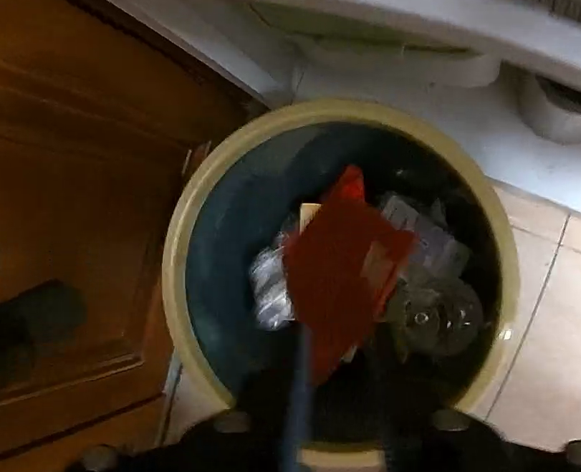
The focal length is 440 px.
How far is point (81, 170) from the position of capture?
33.6cm

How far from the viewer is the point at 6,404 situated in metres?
0.304

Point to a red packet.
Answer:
[345, 275]

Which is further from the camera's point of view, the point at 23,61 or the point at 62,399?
the point at 62,399

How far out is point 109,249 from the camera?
1.297 feet

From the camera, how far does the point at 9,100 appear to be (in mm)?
251

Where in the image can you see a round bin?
(181, 239)

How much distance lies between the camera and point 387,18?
0.140 metres

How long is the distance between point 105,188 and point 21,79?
13.6 centimetres

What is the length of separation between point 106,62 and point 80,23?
4.4 cm

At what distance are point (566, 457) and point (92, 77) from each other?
1.202ft

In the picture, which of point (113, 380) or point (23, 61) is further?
point (113, 380)

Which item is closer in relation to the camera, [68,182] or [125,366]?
[68,182]

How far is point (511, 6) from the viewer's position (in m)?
0.112

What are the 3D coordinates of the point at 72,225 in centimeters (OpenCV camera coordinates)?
(-18.8, -0.8, 34.4)

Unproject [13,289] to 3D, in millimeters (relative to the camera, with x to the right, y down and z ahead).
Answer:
(-224, 44, 300)

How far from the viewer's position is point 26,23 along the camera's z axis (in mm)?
237

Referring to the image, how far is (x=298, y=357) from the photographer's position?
0.344ft

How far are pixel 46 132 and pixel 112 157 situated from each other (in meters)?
0.078
